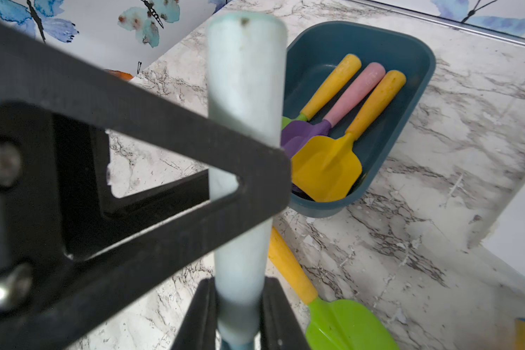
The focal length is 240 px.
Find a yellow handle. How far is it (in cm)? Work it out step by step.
Location: (348, 66)
Edge pixels: (304, 115), (357, 57)
Size in pixels = sqrt((357 - 304)^2 + (115 - 57)^2) = 79 px
True size ≈ 10.2 cm
Distance = focal length * true size / size in pixels = 240 * 10.2 / 79 = 31.0 cm
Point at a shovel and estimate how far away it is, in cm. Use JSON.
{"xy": [325, 164], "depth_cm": 27.7}
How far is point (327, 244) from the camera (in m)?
0.25
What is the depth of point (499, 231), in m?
0.21
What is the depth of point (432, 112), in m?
0.30
